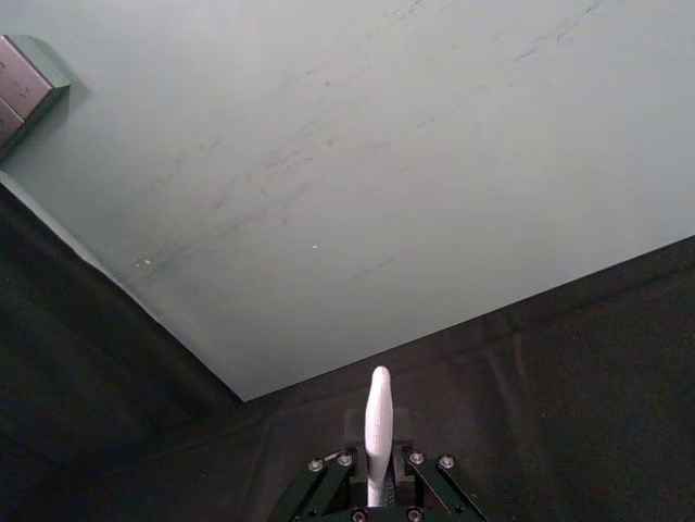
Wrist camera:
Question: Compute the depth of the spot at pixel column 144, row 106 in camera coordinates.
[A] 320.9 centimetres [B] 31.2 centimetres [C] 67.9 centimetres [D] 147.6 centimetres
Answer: C

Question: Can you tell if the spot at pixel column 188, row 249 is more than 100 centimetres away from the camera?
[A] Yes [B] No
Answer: B

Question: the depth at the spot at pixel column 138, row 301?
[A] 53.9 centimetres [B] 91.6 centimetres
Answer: B

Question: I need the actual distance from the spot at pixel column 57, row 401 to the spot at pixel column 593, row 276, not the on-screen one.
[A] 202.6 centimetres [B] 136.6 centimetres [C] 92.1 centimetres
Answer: C

